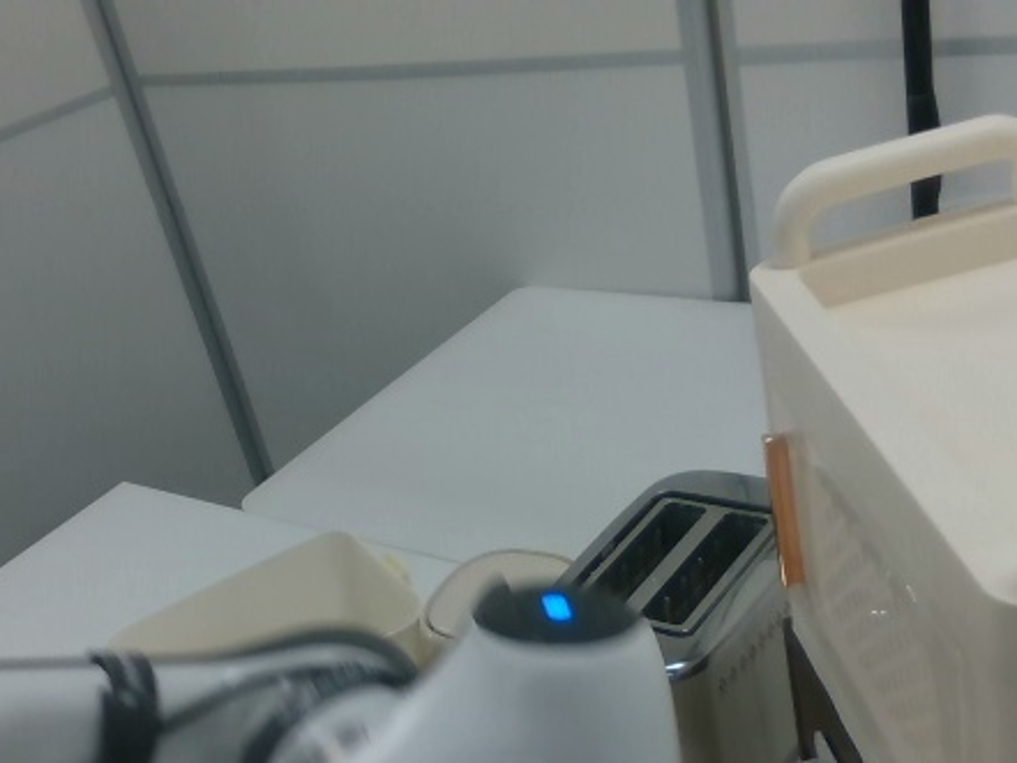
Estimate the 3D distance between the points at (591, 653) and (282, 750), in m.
0.135
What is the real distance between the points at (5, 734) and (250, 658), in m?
0.117
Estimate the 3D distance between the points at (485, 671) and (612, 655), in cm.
5.0
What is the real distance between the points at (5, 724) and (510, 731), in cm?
19.6
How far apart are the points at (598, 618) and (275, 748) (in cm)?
14.5
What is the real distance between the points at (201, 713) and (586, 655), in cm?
17.7
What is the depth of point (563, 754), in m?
0.550
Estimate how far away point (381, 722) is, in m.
0.554
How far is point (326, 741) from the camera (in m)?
0.561
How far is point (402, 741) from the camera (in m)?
0.541
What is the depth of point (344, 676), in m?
0.599
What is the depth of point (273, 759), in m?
0.576
